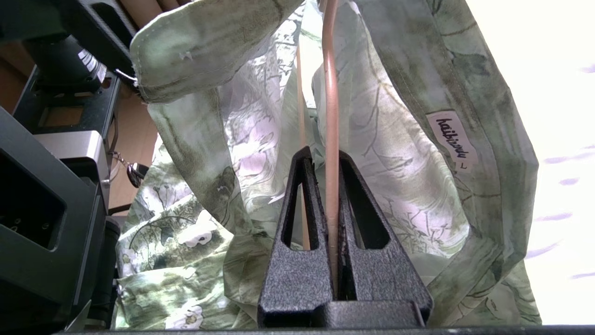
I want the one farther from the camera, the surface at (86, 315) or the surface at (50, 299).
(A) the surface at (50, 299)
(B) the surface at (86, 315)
B
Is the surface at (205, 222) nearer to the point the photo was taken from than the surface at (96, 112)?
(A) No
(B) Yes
B
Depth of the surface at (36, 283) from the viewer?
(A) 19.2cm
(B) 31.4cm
B
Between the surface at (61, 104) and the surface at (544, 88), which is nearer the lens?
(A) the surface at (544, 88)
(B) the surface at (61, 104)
A
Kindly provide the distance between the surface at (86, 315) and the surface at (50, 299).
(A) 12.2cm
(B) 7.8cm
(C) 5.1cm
B
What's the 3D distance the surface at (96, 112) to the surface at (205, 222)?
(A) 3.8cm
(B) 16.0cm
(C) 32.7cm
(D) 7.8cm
C
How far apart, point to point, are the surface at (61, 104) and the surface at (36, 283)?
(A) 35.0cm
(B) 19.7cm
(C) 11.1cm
A
